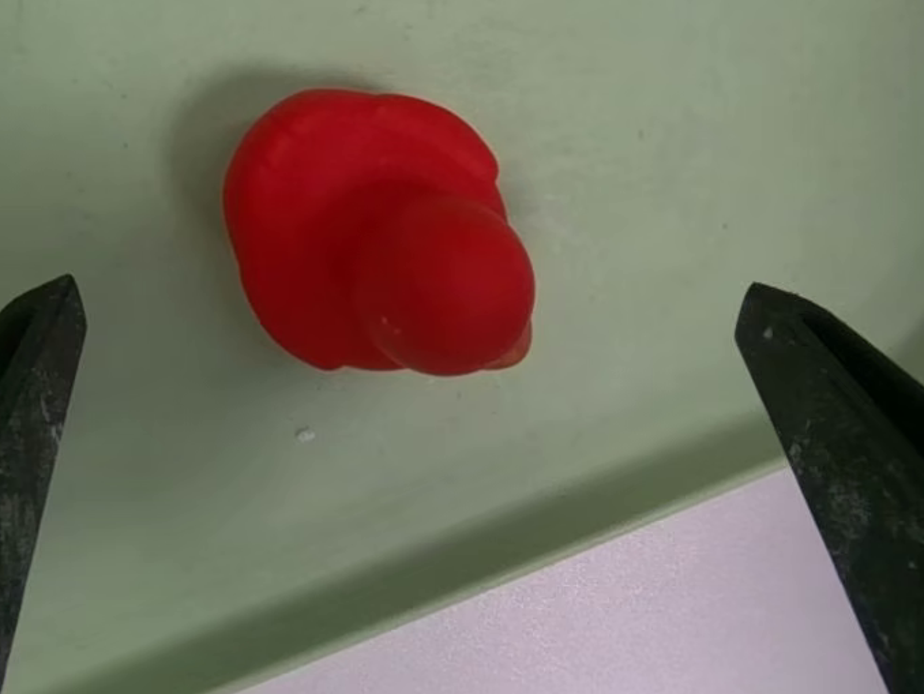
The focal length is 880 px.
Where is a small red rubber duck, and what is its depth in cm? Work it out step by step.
Pixel: (386, 276)
Opposite edges: (226, 223), (520, 239)
Size in pixels = sqrt((520 - 226)^2 + (239 - 223)^2) = 294 px
Real size: about 4.4 cm
Depth = focal length * real size / size in pixels = 880 * 4.4 / 294 = 13.2 cm
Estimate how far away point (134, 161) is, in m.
0.15
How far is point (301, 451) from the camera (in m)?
0.17
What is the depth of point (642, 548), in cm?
19.1
